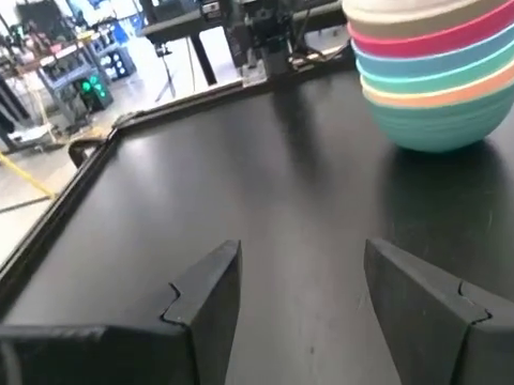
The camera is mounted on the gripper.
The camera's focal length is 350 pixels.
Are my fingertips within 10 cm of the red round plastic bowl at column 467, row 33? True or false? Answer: False
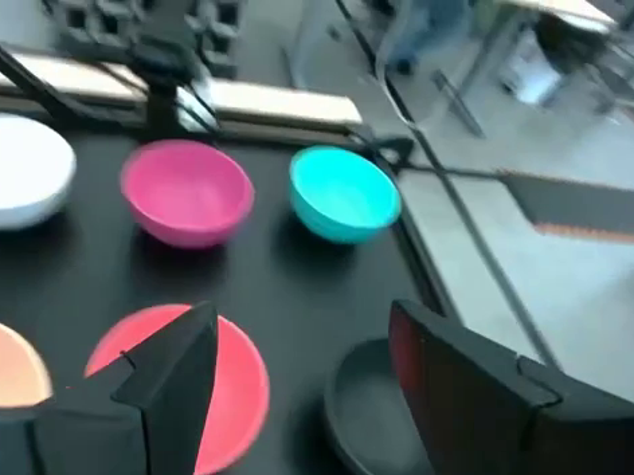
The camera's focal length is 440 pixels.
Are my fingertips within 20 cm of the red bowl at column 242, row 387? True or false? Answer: False
